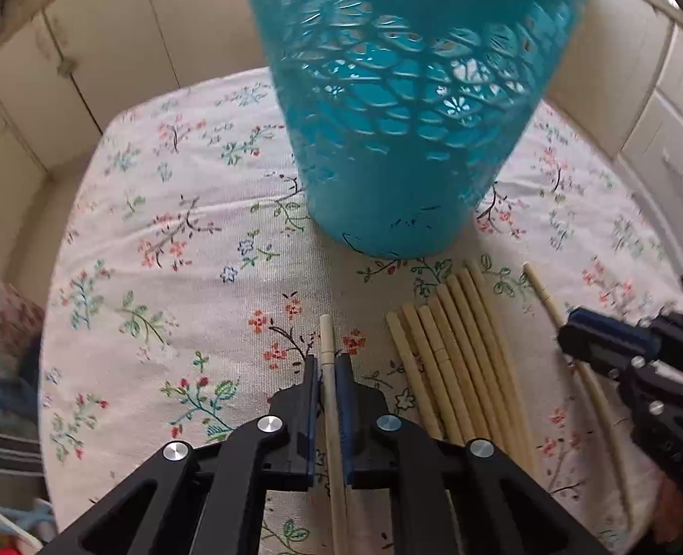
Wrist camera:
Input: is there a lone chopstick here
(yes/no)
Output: Yes
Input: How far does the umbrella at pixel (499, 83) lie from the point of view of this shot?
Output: I don't see the umbrella anywhere in the frame.
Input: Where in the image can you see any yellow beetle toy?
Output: I can't tell, because I don't see any yellow beetle toy.
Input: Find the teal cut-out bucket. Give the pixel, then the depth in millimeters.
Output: (398, 188), 108 millimetres
